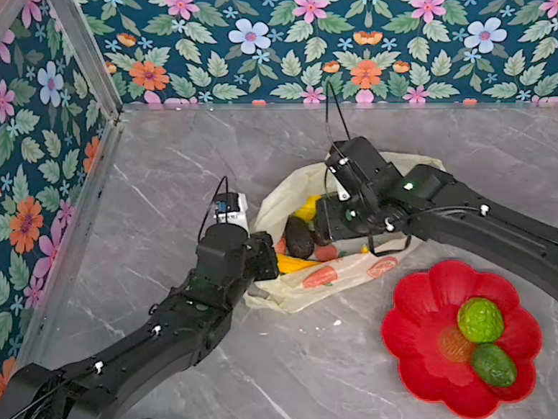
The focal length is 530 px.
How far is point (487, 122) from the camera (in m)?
1.213
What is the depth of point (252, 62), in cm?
117.5
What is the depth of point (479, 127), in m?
1.207
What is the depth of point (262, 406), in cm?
82.7
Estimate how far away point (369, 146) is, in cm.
67.7
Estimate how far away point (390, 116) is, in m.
1.223
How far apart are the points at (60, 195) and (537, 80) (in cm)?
106.9
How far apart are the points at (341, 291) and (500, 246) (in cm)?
42.6
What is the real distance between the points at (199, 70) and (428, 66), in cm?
51.5
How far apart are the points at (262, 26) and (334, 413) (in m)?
0.743
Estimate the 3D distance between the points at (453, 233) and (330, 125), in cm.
65.2
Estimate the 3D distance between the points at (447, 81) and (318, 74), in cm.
30.0
